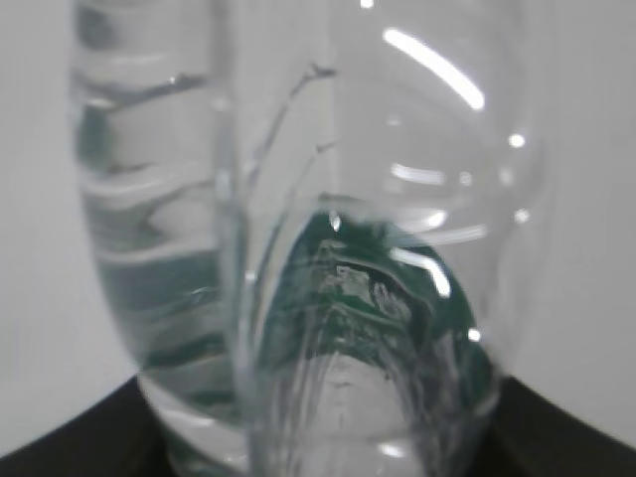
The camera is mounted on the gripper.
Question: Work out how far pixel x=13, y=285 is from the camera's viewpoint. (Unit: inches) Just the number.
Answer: 9.7

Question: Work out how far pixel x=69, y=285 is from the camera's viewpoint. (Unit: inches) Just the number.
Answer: 11.3

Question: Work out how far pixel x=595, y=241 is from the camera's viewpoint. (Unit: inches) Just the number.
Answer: 11.2

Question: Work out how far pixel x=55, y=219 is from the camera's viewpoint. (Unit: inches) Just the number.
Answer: 10.8

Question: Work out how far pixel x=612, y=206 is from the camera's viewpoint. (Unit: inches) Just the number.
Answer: 11.2

